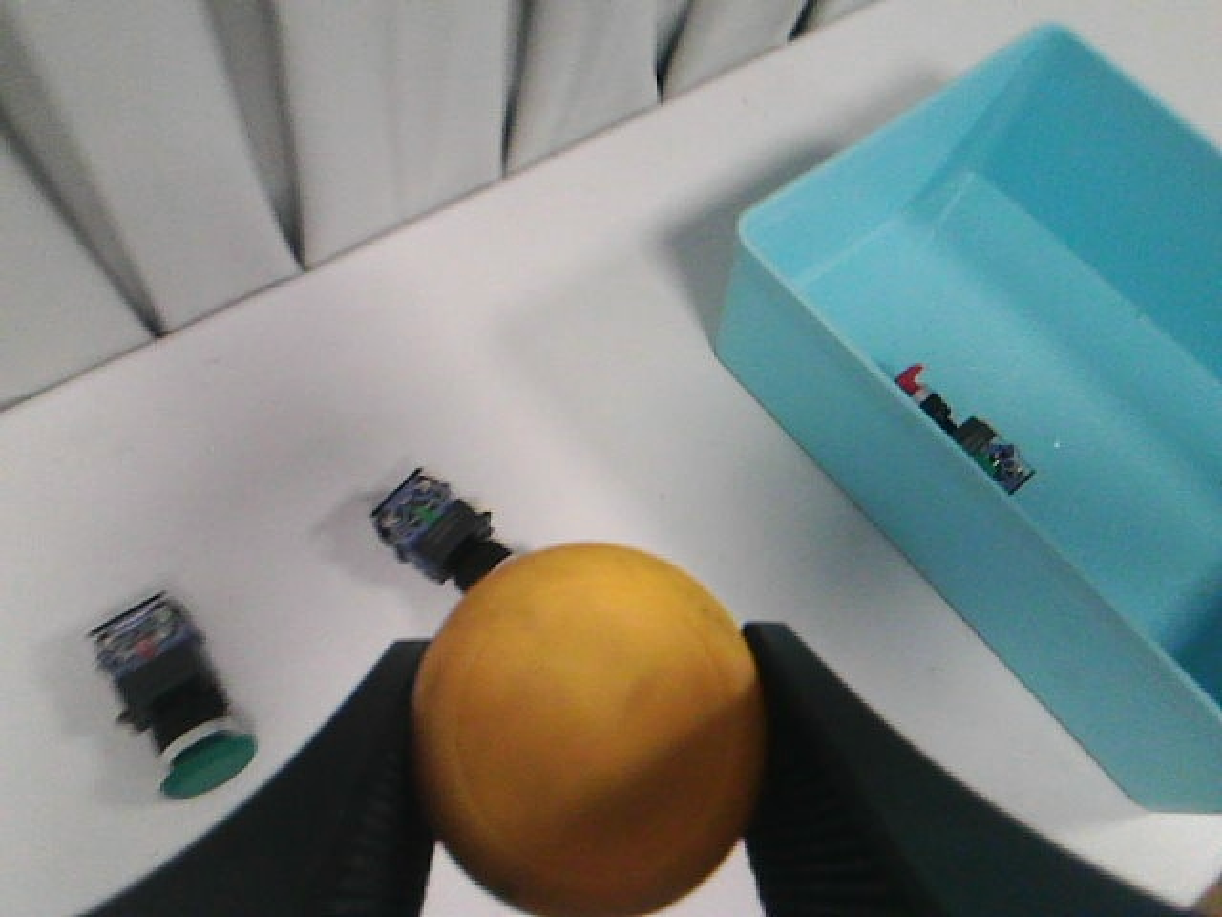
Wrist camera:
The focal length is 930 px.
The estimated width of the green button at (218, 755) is 1.9 centimeters.
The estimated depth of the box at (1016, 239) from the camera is 54.4 centimeters.
